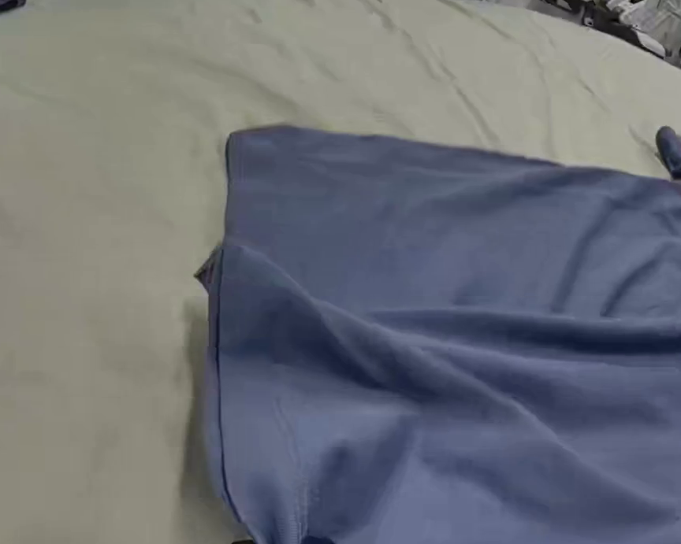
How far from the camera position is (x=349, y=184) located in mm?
279

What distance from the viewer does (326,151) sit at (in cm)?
30.0

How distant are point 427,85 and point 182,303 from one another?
33.6 centimetres

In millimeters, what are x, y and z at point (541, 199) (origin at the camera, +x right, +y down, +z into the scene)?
(143, -55, 303)

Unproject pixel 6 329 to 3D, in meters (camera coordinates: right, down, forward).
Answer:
(-0.158, 0.022, 0.173)

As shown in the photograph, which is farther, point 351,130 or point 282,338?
point 351,130

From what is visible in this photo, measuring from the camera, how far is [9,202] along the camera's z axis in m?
0.23

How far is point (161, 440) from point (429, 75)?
1.382 ft

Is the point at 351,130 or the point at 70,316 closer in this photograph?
the point at 70,316

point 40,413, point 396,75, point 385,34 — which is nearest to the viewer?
point 40,413

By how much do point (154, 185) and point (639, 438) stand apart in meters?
0.30

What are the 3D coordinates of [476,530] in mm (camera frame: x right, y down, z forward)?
(56, 97, 150)

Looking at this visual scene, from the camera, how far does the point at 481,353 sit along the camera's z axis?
19.3 cm

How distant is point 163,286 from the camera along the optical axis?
0.675 ft

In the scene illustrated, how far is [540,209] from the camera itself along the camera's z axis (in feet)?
0.97

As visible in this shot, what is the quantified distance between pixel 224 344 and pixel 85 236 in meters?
0.11

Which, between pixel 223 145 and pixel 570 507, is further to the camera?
pixel 223 145

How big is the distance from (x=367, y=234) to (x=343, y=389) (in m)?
0.10

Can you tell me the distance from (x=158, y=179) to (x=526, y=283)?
0.737 ft

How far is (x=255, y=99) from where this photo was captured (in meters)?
0.34

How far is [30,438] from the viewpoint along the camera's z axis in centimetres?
14.3

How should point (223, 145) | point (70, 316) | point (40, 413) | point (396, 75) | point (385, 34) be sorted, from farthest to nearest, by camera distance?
point (385, 34)
point (396, 75)
point (223, 145)
point (70, 316)
point (40, 413)

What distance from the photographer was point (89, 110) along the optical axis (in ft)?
1.03
